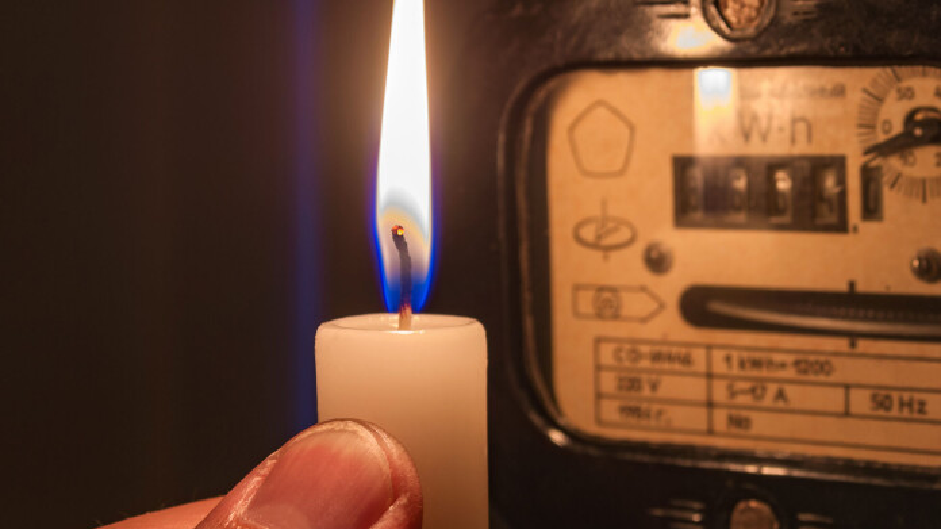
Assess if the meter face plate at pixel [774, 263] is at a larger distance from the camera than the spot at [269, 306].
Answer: no
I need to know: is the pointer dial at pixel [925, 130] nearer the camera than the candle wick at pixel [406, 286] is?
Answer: no
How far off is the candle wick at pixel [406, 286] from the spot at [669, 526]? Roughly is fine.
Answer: 10 centimeters
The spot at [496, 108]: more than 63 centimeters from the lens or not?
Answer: no
